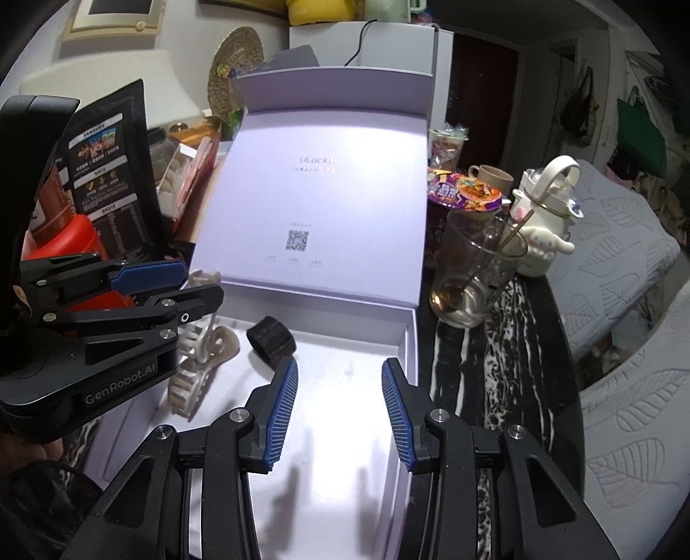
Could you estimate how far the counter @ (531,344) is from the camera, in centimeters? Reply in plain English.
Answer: The z-distance from the camera to the counter @ (531,344) is 25.4 cm.
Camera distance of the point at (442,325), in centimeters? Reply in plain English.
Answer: The z-distance from the camera to the point at (442,325) is 27.8 cm.
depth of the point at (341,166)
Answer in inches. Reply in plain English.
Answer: Measured from the camera, the point at (341,166) is 9.5 in away.
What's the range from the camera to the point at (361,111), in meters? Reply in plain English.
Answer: The z-distance from the camera to the point at (361,111) is 0.252 m.
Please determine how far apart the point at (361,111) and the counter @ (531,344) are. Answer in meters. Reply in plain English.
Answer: A straight line from the point at (361,111) to the counter @ (531,344) would be 0.339 m long.
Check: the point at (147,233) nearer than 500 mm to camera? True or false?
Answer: True
